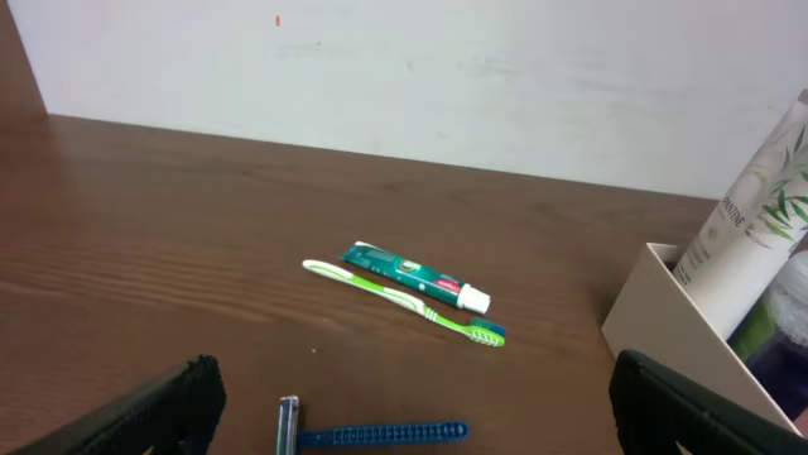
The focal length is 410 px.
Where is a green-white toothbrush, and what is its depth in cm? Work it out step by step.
Position in the image: (484, 333)
Endpoints: (304, 267), (504, 339)
Span in the image = sqrt((504 - 304)**2 + (339 - 267)**2) = 213 px
Actual span ~ 18.3 cm
Distance from the camera = focal length * actual span / span in the image = 410 * 18.3 / 213 = 35.2 cm
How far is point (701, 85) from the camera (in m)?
0.535
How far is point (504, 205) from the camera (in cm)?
52.9
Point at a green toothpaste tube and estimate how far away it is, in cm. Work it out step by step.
Position in the image: (424, 279)
Endpoints: (350, 249), (488, 306)
Span in the image = sqrt((488 - 350)**2 + (306 - 249)**2) = 149 px
Actual span ~ 13.9 cm
Distance from the camera = focal length * actual span / span in the image = 410 * 13.9 / 149 = 38.2 cm
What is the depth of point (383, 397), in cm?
27.3
